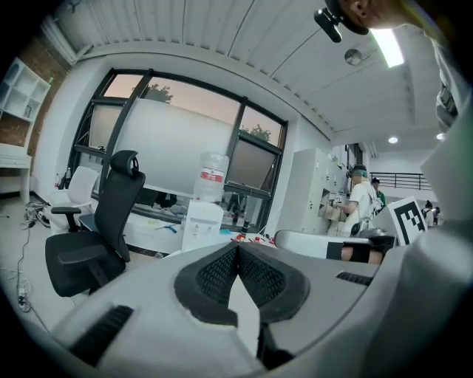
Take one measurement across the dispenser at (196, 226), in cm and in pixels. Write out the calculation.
Actual span ≈ 30.7 cm
Edge pixels: (184, 224), (219, 231)
Span in pixels = √((219 − 184)² + (231 − 224)²) = 36 px
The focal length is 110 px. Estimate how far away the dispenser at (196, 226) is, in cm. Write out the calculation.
Distance from the camera = focal length × actual span ÷ span in pixels = 110 × 30.7 ÷ 36 = 93.8 cm
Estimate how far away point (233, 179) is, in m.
1.73
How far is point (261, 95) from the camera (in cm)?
150.3
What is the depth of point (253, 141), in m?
1.70
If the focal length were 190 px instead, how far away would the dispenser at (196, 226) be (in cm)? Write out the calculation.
Distance from the camera = focal length × actual span ÷ span in pixels = 190 × 30.7 ÷ 36 = 162.0 cm
